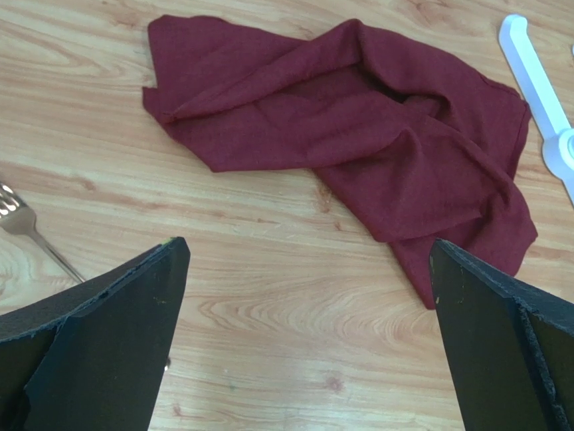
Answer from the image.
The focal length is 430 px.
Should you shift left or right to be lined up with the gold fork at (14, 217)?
left
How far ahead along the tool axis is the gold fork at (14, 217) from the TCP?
4.8 inches
